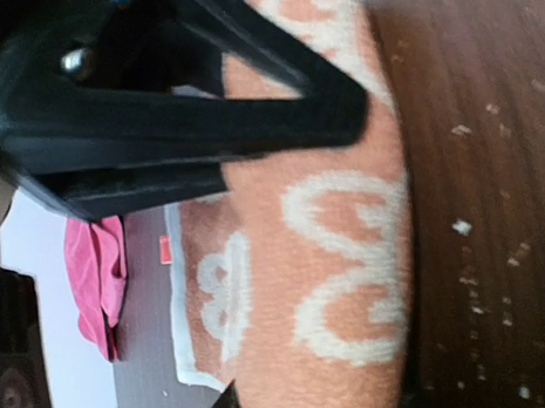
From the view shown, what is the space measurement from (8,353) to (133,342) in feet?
1.066

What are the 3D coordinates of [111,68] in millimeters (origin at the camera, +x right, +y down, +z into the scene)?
(-37, -30, 80)

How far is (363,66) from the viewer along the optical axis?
0.089 meters

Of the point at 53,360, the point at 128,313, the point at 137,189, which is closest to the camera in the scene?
the point at 137,189

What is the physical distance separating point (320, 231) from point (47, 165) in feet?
0.196

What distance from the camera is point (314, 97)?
8.1 centimetres

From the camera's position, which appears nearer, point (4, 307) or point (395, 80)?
point (4, 307)

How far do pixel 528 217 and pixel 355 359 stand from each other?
4.5 centimetres

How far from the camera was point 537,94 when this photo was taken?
0.219 feet

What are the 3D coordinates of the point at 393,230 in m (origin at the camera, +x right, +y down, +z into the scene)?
(0.024, 0.005, 0.077)

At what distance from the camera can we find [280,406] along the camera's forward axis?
0.231 feet

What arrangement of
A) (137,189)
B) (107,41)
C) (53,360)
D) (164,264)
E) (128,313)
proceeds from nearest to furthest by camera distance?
1. (107,41)
2. (137,189)
3. (164,264)
4. (128,313)
5. (53,360)

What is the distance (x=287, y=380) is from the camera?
2.80 inches

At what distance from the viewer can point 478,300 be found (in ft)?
0.251

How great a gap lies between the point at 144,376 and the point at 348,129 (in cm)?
33.1

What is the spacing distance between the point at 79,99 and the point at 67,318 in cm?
53.1

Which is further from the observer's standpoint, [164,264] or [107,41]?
[164,264]

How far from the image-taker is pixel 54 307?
0.489 metres

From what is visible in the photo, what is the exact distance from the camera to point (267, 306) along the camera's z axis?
7.5 centimetres

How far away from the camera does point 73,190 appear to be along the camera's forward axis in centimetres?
10.0

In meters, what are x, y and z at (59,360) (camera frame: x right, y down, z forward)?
(-0.303, 0.218, 0.472)

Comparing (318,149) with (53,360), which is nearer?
(318,149)

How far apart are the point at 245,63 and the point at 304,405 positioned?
7.6cm
